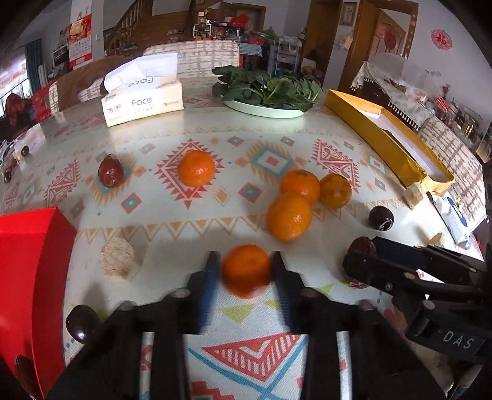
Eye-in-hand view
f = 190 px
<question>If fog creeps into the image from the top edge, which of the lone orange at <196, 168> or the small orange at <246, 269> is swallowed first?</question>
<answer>The lone orange.</answer>
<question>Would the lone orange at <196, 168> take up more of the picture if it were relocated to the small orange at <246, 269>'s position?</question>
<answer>Yes.</answer>
